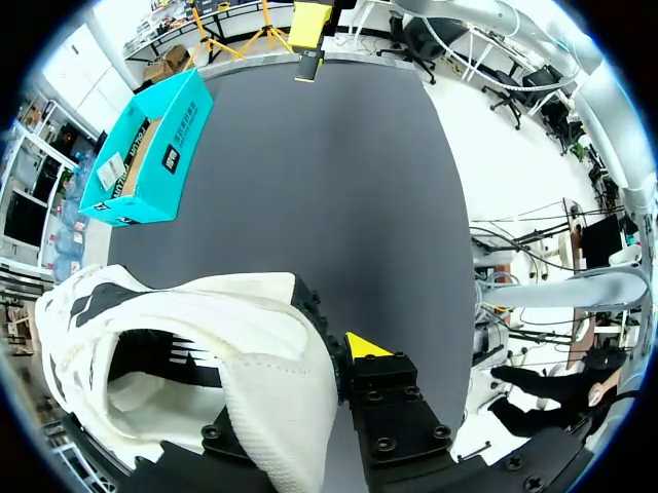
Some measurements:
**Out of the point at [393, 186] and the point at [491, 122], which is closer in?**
the point at [393, 186]

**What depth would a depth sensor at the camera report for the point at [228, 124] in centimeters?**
approx. 47.2 centimeters

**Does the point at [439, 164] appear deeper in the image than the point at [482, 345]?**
no

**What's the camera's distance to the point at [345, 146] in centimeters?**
approx. 46.2 centimeters

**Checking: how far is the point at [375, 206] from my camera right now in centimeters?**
approx. 43.6 centimeters

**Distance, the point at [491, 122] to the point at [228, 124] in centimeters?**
approx. 250.5 centimeters

